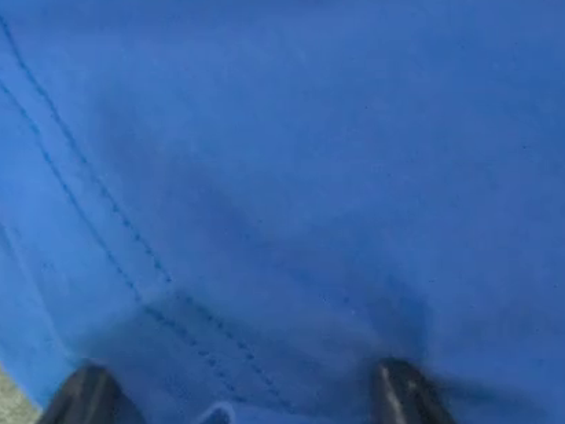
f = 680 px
If I'm looking through this camera, how far away is the spot at pixel <318, 142> in centimetres? Reply in plain English.
Answer: Estimated at 10.0cm.
If I'm looking through this camera, how far away is the spot at pixel <294, 285> in centimetres? Reply in plain English.
Answer: Estimated at 10.1cm.
If I'm looking through this camera, how far away is the spot at pixel <349, 120> in centimetres? Reply in plain English.
Answer: Estimated at 9.9cm.
